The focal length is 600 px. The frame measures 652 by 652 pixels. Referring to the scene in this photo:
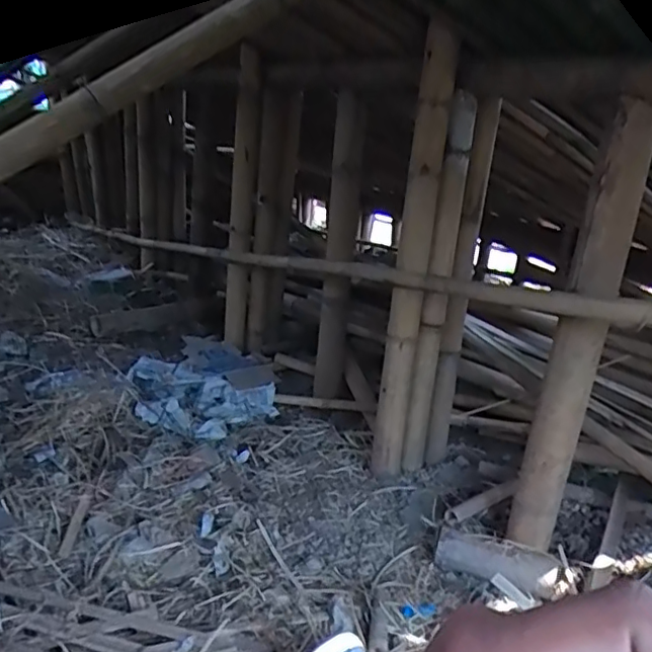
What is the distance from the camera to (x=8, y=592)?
1.045 meters

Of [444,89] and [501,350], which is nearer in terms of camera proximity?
[444,89]

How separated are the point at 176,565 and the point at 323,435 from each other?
695 mm

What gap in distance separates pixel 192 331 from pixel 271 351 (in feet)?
1.082

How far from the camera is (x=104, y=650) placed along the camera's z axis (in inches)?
39.45

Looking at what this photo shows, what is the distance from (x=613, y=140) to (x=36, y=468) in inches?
57.19

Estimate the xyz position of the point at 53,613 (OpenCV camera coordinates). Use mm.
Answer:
(-457, 481, 1010)

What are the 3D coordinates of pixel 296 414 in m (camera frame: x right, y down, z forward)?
(-0.098, 0.290, 1.969)

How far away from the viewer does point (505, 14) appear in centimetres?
122.1

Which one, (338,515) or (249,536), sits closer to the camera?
(249,536)

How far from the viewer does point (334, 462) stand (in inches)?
69.08

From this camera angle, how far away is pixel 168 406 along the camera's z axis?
5.978 feet

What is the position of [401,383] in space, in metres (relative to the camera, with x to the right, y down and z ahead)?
(0.203, 0.154, 1.624)

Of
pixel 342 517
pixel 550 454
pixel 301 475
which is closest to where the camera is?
pixel 550 454

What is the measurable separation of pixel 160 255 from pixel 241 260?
71.4 cm

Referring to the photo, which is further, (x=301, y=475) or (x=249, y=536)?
(x=301, y=475)

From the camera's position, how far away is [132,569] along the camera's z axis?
1.236 meters

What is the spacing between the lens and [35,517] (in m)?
1.299

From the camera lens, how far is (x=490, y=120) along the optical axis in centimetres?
148.2

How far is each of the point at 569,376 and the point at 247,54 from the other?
138.7cm

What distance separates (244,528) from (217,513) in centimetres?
8.5

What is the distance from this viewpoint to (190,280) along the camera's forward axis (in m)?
2.721

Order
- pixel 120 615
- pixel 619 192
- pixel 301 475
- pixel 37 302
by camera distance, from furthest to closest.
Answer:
pixel 37 302, pixel 301 475, pixel 619 192, pixel 120 615
